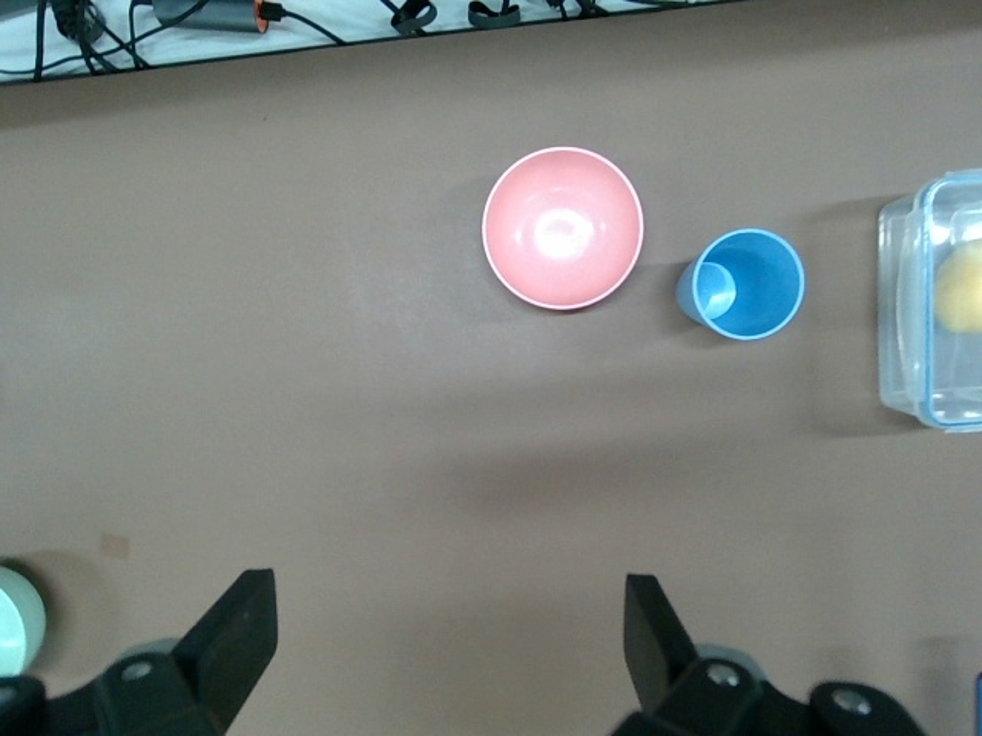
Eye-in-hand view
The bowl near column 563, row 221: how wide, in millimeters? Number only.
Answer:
137
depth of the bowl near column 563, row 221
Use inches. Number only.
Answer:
21.4
